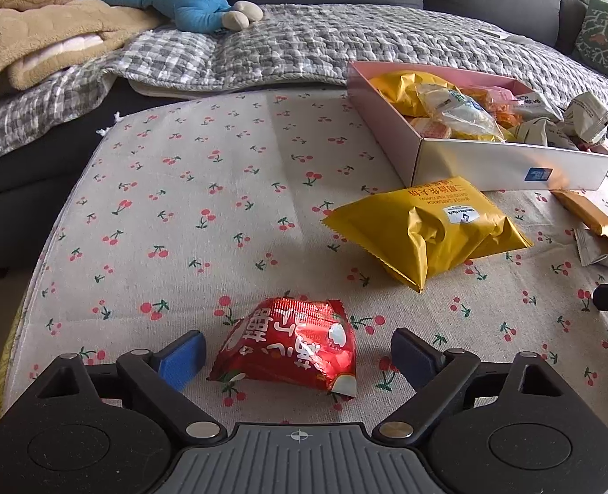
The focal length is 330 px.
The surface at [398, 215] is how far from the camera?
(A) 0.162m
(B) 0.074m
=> A
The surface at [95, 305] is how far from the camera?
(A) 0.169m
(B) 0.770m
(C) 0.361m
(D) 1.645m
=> A
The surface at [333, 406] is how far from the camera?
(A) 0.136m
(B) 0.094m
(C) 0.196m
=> A
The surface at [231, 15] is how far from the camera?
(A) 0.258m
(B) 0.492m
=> B
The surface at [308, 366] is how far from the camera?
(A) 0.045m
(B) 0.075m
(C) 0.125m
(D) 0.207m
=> C
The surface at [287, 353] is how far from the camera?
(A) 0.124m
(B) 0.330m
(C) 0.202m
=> A
